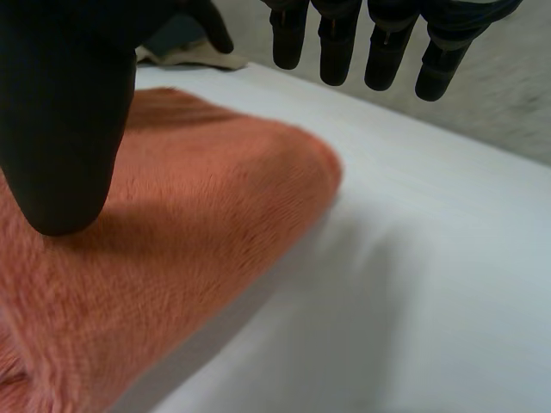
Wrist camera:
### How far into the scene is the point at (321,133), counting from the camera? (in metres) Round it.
about 0.40 m

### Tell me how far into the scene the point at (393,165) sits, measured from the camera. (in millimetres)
about 357 mm

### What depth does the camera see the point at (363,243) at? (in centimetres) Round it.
about 23 cm

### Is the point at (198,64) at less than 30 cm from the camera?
no

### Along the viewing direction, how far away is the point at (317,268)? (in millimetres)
about 196 mm

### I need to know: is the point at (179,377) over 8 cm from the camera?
yes

